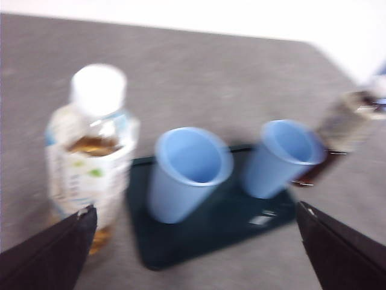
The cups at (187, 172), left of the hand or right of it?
Left
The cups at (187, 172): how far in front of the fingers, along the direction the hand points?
225 mm
